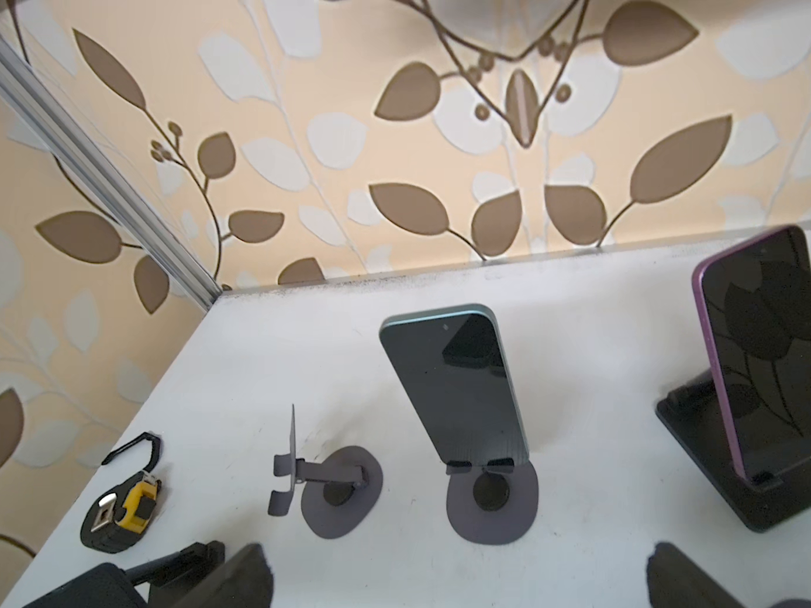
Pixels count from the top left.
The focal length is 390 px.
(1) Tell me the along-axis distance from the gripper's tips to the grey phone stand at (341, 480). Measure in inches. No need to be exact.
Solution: Roughly 8 in.
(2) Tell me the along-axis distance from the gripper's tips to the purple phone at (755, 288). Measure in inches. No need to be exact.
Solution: Roughly 6 in.
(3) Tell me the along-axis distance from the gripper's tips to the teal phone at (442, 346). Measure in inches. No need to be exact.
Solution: Roughly 6 in.
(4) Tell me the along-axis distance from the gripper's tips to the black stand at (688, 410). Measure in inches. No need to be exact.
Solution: Roughly 9 in.
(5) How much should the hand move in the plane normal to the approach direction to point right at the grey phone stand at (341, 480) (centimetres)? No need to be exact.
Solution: Go 11 cm to the left and 19 cm down.
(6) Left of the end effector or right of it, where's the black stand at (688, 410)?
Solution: From what I can see, right.
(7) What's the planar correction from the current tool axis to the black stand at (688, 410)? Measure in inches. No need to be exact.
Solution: To line the gripper up with the black stand at (688, 410) in its own frame, it should move 8 in to the right and 5 in down.
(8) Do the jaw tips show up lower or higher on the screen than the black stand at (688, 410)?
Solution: The jaw tips are lower in the image.
